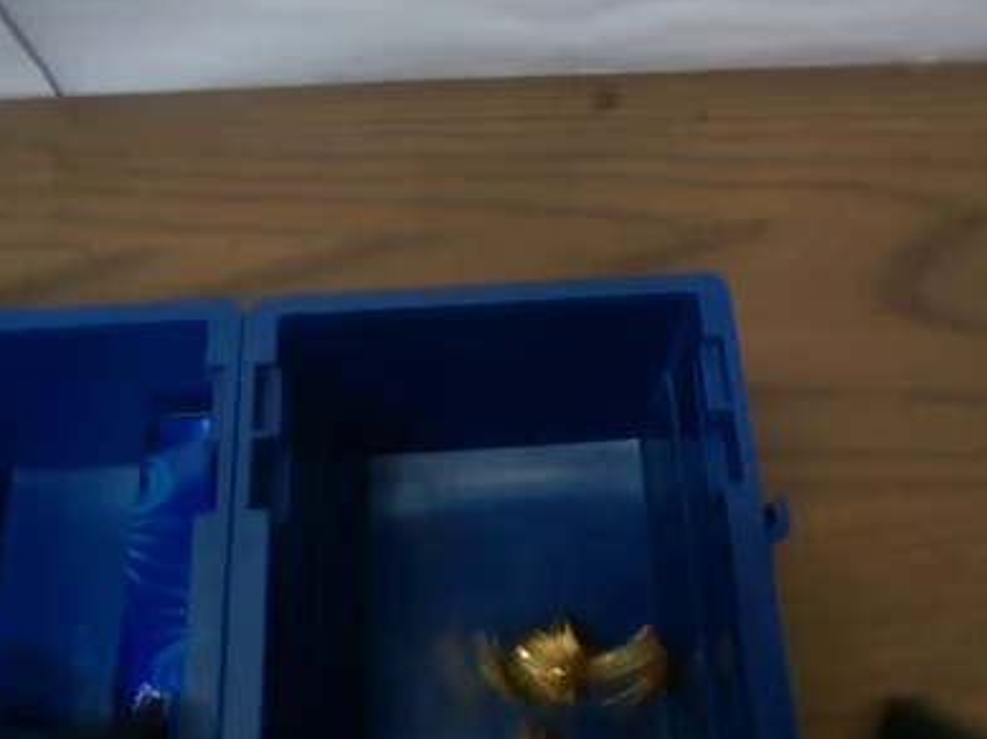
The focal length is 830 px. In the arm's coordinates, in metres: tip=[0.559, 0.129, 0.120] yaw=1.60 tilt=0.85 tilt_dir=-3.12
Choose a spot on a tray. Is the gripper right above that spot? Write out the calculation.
Tray: at (493, 306)
Going straight down, the gripper lands at: (536, 725)
Gap right in the picture ~ -0.012 m
Gap up in the picture ~ 0.080 m
Picture right, in the arm's axes = (cos(yaw), sin(yaw)) = (cos(1.60), sin(1.60)) = (-0.029, 1.000)
Picture up, in the arm's axes = (-sin(yaw), cos(yaw)) = (-1.000, -0.029)
Move = gap right * picture right + gap up * picture up = -0.012 * (-0.029, 1.000) + 0.080 * (-1.000, -0.029) = (-0.080, -0.014) m
Target = tip + move = (0.559, 0.129) + (-0.080, -0.014) = (0.479, 0.115) m
Length of the move = sqrt((-0.080)**2 + (-0.014)**2) = 0.081 m
Lined up (within 0.02 m)? 0.081 >= 0.02, so no
